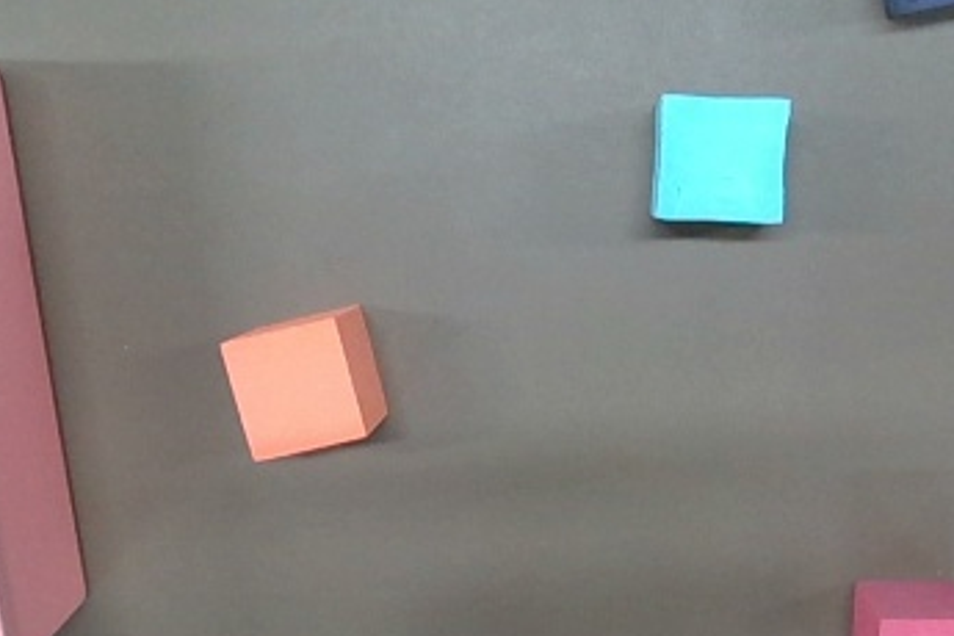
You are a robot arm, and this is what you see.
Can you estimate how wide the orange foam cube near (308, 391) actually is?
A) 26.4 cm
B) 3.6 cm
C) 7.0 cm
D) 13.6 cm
C
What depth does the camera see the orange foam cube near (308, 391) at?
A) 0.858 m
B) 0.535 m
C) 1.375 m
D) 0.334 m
B
